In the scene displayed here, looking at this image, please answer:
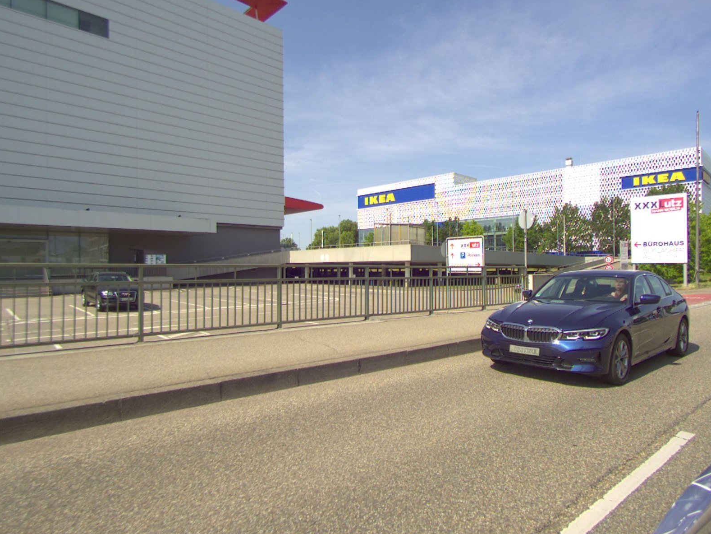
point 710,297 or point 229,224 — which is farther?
point 229,224

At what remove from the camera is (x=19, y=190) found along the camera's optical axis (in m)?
33.2

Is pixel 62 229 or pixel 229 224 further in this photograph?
pixel 229 224

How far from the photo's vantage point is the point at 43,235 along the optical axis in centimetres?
3469

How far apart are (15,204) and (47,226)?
264 centimetres

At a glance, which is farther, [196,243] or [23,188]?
[196,243]

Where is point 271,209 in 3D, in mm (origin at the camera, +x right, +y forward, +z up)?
(-9190, 48405, 6022)

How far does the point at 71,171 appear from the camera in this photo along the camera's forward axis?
117ft

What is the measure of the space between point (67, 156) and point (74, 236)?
6.13 metres

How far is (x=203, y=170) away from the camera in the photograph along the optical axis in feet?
142

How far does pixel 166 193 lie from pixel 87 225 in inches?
380

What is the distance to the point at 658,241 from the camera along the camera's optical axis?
29.2 metres

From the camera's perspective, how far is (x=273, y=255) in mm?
46898

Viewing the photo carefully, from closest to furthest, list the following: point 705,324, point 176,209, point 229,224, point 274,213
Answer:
point 705,324, point 176,209, point 229,224, point 274,213

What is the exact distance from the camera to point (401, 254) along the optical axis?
36868 mm

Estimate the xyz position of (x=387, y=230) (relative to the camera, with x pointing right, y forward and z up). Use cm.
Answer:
(279, 3883, 302)

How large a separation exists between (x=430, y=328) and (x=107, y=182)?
37169mm

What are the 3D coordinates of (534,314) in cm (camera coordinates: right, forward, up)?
(246, 624, -63)

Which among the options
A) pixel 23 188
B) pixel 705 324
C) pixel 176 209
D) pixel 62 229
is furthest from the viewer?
pixel 176 209

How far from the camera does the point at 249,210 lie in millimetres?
46624

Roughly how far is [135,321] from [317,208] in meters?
38.6

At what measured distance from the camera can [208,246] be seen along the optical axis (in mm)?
44191

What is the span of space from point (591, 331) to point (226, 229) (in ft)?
142
